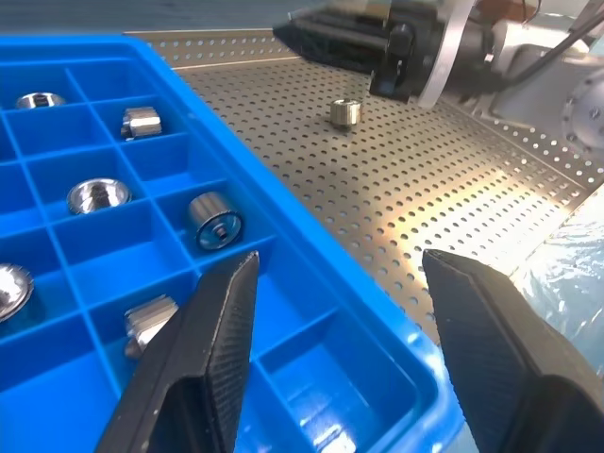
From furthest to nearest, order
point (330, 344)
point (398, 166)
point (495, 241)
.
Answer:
point (398, 166), point (495, 241), point (330, 344)

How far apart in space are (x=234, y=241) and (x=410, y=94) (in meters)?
0.15

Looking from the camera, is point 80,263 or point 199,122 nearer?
point 80,263

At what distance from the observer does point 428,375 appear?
0.15 m

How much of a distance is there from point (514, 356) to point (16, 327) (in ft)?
0.65

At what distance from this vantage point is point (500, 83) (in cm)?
24.1

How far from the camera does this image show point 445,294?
0.296 feet

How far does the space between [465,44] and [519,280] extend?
17.8 centimetres

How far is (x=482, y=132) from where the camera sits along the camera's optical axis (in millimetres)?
490

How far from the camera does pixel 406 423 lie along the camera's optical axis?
0.14 m

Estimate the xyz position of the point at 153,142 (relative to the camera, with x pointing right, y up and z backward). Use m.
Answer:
(-0.103, 0.059, -0.255)

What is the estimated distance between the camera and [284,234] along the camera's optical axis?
0.686ft

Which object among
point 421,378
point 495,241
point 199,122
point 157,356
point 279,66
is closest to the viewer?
point 157,356

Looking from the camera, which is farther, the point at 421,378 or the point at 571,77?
the point at 571,77

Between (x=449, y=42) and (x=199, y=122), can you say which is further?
(x=199, y=122)

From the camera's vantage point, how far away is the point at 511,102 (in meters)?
0.25

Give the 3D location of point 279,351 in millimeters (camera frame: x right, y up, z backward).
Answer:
(-11, -58, -175)

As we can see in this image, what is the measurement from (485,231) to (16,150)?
0.36 m

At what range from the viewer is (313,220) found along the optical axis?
20.7 centimetres

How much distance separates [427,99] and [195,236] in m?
0.17

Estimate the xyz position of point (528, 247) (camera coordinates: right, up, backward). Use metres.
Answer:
(0.205, -0.018, -0.333)

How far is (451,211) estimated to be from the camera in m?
0.35

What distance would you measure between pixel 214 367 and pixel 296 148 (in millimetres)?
320
